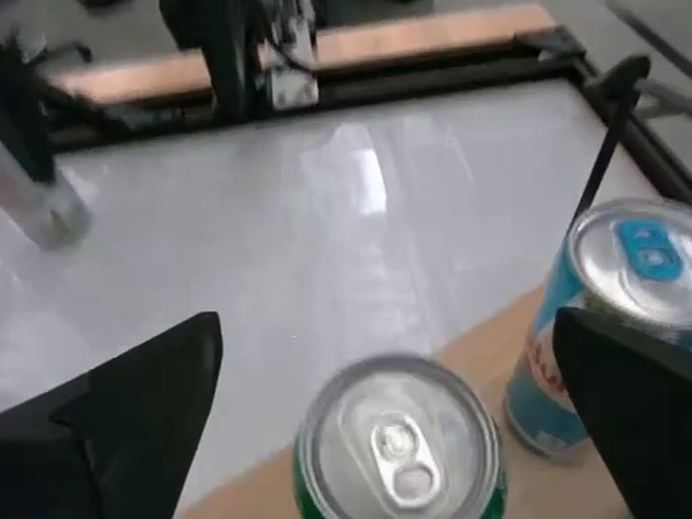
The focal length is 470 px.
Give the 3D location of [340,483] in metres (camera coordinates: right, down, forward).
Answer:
(-0.001, 0.062, 0.128)

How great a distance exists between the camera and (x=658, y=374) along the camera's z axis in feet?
0.24

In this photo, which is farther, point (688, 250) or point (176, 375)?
point (688, 250)

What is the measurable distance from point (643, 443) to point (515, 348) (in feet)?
0.67

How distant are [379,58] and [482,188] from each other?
0.23 meters

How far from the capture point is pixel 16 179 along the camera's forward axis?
369 mm

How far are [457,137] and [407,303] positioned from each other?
0.21 metres

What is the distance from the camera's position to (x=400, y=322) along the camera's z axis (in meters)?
0.35

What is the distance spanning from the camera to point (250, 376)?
1.088 ft

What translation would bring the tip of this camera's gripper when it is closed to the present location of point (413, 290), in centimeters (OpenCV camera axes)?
(4.1, 0.5, 25.4)

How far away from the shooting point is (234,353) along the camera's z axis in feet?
1.13

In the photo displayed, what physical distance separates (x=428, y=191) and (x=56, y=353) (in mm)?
336

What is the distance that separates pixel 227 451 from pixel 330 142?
1.037 ft

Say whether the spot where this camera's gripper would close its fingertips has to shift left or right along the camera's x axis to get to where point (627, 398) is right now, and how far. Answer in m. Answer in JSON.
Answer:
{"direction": "right", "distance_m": 0.039}

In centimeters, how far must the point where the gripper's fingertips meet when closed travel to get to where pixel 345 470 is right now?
4.7

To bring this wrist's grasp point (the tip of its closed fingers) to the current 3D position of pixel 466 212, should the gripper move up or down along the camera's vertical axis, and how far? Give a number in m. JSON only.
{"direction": "up", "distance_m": 0.059}

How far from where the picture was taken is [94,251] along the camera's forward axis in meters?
0.42

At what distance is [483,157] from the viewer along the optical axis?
450 mm

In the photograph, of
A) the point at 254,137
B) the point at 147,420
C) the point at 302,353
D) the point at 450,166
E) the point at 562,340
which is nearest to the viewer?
the point at 147,420

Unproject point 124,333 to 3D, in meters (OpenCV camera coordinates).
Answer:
(-0.173, 0.058, 0.365)

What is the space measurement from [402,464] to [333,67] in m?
0.51

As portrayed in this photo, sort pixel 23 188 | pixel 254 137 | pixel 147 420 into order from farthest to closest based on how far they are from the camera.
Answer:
pixel 254 137 → pixel 23 188 → pixel 147 420

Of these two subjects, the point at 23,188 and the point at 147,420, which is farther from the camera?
the point at 23,188

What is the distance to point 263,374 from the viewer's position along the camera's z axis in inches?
13.08

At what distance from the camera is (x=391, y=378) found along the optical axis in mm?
144

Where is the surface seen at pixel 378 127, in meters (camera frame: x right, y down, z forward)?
(0.034, -0.140, 0.496)

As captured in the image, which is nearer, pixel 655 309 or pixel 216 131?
pixel 655 309
